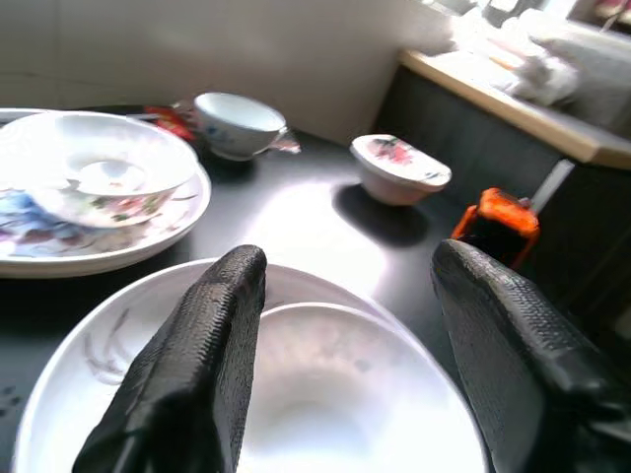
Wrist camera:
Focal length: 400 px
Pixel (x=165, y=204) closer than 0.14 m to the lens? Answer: No.
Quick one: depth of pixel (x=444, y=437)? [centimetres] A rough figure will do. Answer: Approximately 22 cm.
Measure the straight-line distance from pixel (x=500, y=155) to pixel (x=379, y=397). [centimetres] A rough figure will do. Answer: Approximately 49 cm.
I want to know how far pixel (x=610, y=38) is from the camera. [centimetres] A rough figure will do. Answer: Approximately 73 cm.
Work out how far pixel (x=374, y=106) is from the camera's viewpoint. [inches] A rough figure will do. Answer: Approximately 32 in.
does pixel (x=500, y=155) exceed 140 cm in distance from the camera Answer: No.
